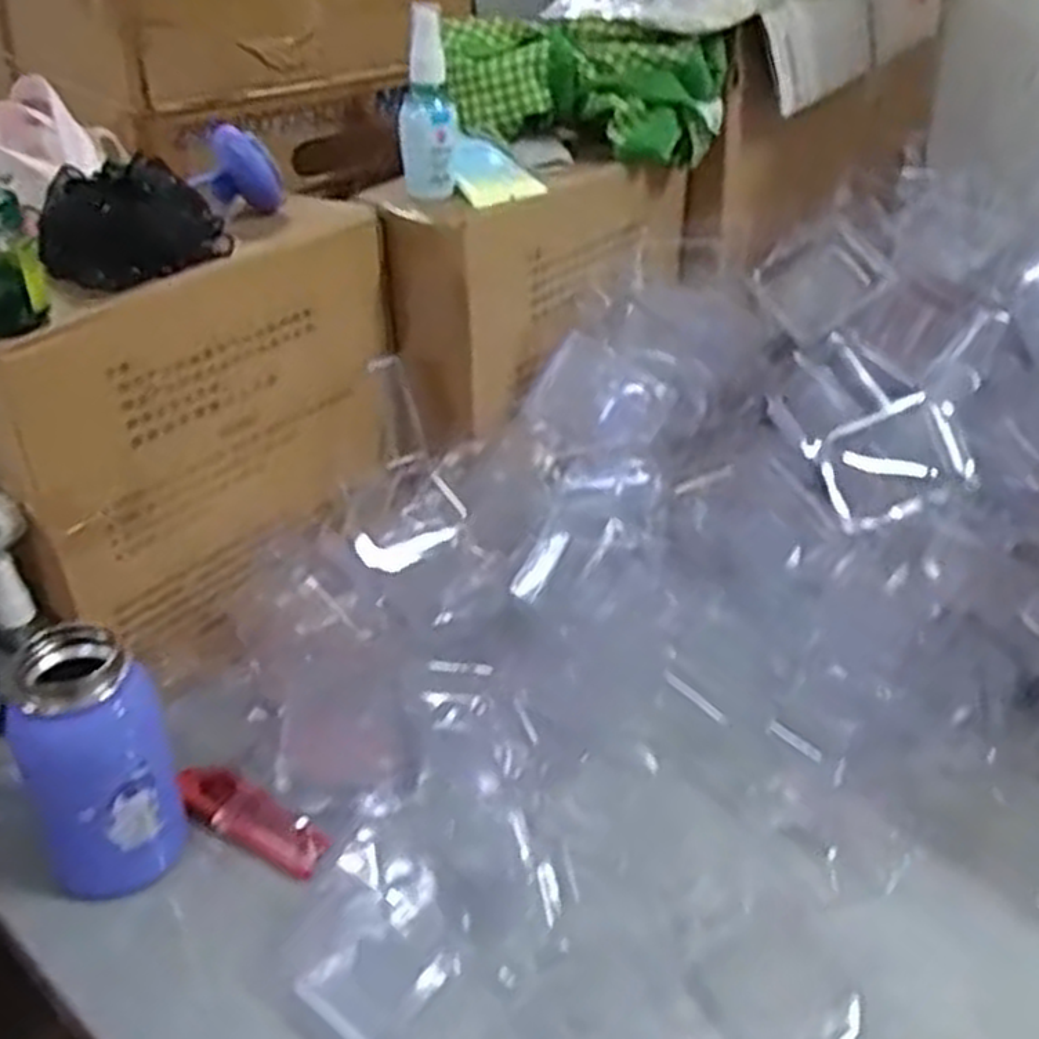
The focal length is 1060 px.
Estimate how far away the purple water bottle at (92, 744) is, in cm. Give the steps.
Endpoints: (50, 626), (142, 888)
Real size ≈ 14.5 cm
Apparent size = √((142 − 50)² + (888 − 626)²) = 278 px
Depth = focal length × real size ÷ apparent size = 1060 × 14.5 ÷ 278 = 55.3 cm
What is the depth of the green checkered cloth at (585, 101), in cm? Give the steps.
Endpoints: (445, 71), (723, 105)
Real size ≈ 20.9 cm
Apparent size = √((723 − 445)² + (105 − 71)²) = 280 px
Depth = focal length × real size ÷ apparent size = 1060 × 20.9 ÷ 280 = 79.1 cm
